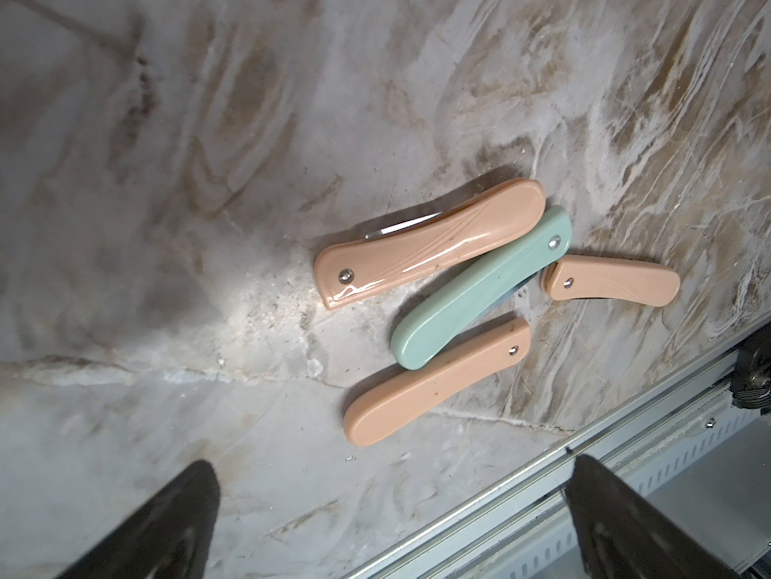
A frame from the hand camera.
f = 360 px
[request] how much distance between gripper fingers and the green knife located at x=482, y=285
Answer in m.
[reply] 0.084 metres
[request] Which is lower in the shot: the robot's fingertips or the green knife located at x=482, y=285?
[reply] the robot's fingertips
